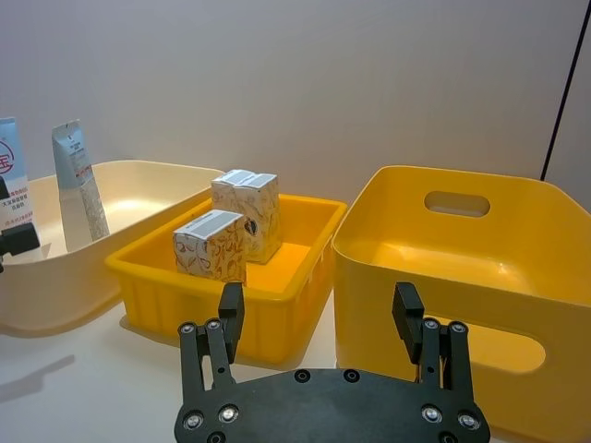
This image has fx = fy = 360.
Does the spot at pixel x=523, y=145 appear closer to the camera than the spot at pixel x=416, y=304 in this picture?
No.
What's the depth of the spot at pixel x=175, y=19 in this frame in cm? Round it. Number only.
53
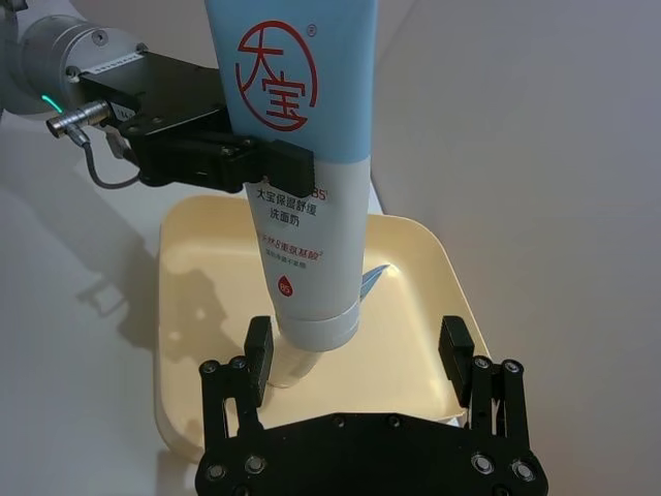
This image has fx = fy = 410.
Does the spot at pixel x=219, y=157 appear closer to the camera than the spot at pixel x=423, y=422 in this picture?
No.
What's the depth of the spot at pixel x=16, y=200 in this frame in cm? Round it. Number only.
41
